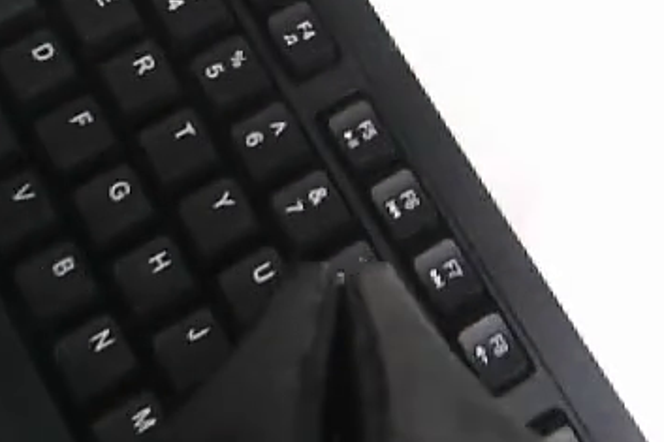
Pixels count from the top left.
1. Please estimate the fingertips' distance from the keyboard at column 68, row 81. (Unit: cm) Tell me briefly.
12.2cm away.
